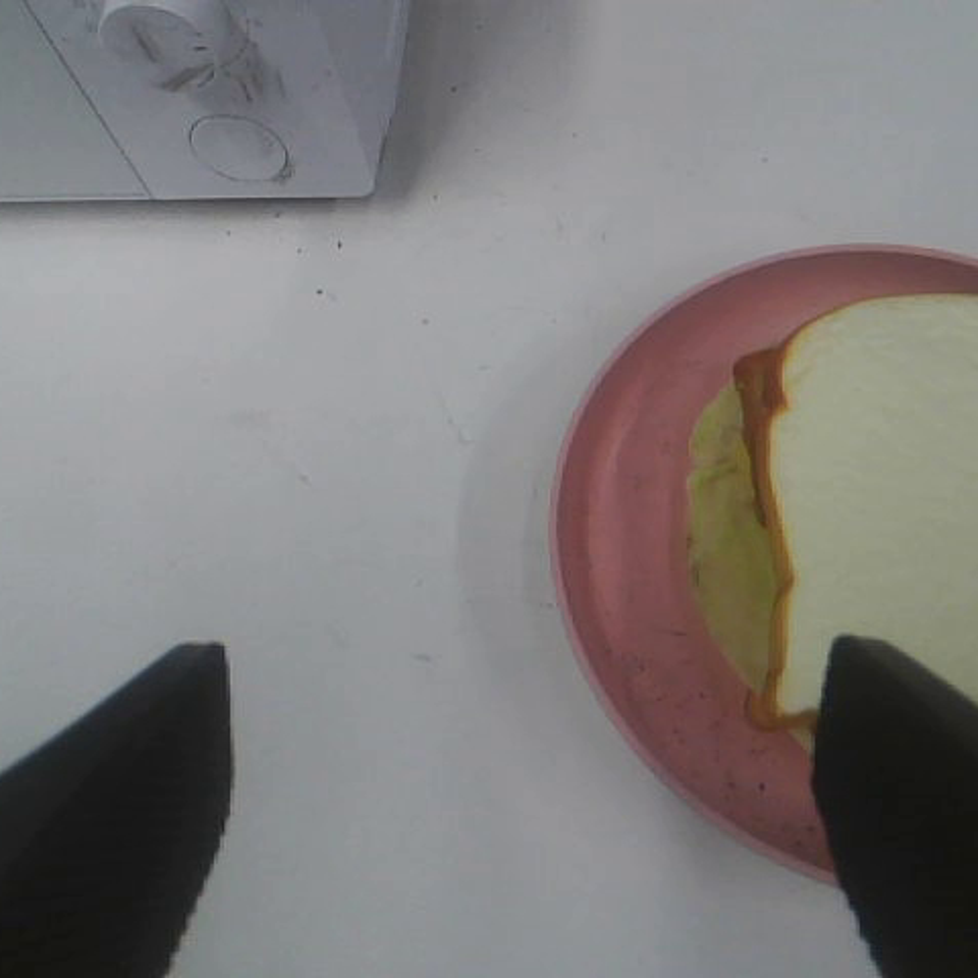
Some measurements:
Robot, how far forward along the gripper's pointing direction is the microwave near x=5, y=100 from your fingertips in inches? Round it. Tell me briefly.
The microwave is 12 in ahead.
Robot, how far forward along the gripper's pointing direction is the pink plate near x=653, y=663 from your fingertips in inches? Round it. Tell me briefly.
The pink plate is 7 in ahead.
How far left or right of the fingertips is the pink plate in inches? Round it. Tell me briefly.
About 2 in right, I think.
Where's the microwave relative to the claw, left or right? Tell me briefly.
Left, as far as I can tell.
up or down, gripper frame, gripper line to the microwave, how far
(in inches) Round it. Tell me briefly.
2 in up relative to the gripper axis.
